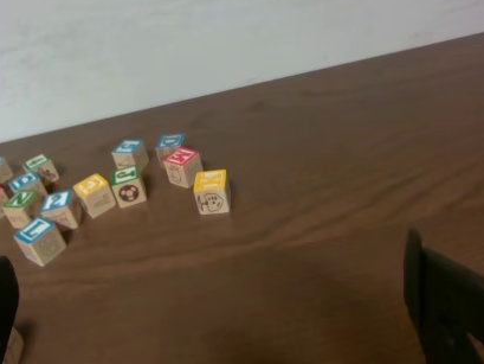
[request] After releasing the cube seen at (92, 190), which way in the camera image should the wrist move to get to the yellow block seen at (211, 180), right or left?
[reply] Right
[request] Which way do you tap the cube seen at (92, 190), left or right in this view, to open the gap between it and the yellow block seen at (211, 180)?
[reply] Left
